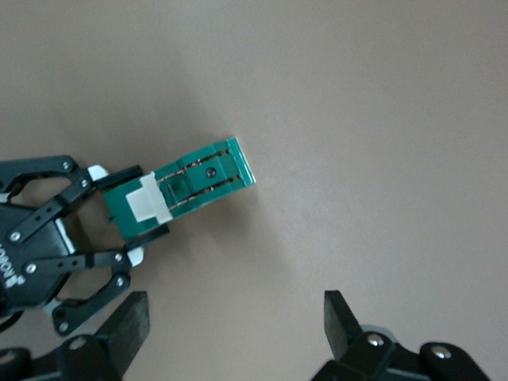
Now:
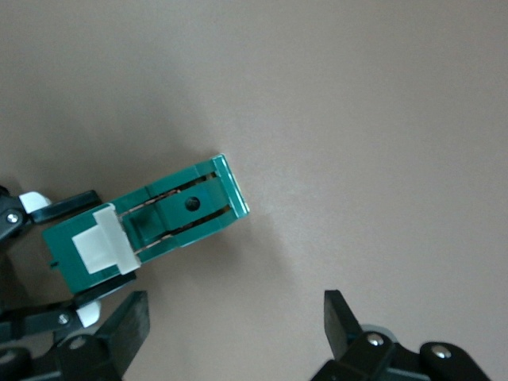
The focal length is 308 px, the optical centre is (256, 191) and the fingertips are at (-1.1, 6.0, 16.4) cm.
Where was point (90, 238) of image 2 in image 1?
[138, 196]
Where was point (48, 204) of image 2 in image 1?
[107, 174]
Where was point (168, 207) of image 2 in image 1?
[193, 175]
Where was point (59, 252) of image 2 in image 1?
[115, 208]
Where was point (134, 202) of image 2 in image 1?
[168, 172]
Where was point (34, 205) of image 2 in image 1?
[98, 175]
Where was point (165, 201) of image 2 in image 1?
[190, 170]
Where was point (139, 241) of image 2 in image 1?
[172, 201]
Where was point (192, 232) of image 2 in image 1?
[210, 195]
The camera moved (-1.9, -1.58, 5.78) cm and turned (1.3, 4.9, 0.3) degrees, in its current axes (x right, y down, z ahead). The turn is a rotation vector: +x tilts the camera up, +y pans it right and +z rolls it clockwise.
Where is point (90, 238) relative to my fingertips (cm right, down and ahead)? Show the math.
Same point in image 1: (138, 196)
Lens distortion: small
Without the rotation = (138, 196) rotated by (-1.3, -4.9, -0.3) degrees = (107, 204)
Shift in y = 204 - 238 = -34 px
Pixels from centre = 204 - 191 = 13 px
Depth = (focal length × move down - pixels from centre × move ahead) / shift = (308 × (-1.58) - 13 × 5.78) / (-34) = (-486.64 - 75.14) / (-34) = -561.78 / (-34) = 16.5 cm
Right of the camera = (x - centre x) × depth / focal length = (90 - 256) × 16.5 / 308 = -8.9 cm
Down from the camera = (y - centre y) × depth / focal length = (238 - 191) × 16.5 / 308 = 2.5 cm
Offset = (right, down, depth) - fingertips = (-8.9, 2.5, 16.5) - (-1.1, 6.0, 16.4) = (-7.8, -3.5, 0.1) cm
If I closed now, would that point be between the fingertips? no
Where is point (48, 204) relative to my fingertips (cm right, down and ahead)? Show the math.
Same point in image 1: (107, 174)
Lens distortion: small
Without the rotation = (107, 174) rotated by (-1.3, -4.9, -0.3) degrees = (73, 181)
Shift in x = 73 - 48 = 25 px
Pixels from centre = 73 - 256 = -183 px
Depth = (focal length × move right - pixels from centre × move ahead) / shift = (308 × (-1.9) - (-183) × 5.78) / 25 = (-585.2 - (-1057.74)) / 25 = 472.54 / 25 = 18.9 cm
Right of the camera ≈ -12.9 cm
Down from the camera ≈ 0.8 cm
Offset = (right, down, depth) - fingertips = (-12.9, 0.8, 18.9) - (-1.1, 6.0, 16.4) = (-11.8, -5.2, 2.5) cm
If I closed now, would that point be between the fingertips? no
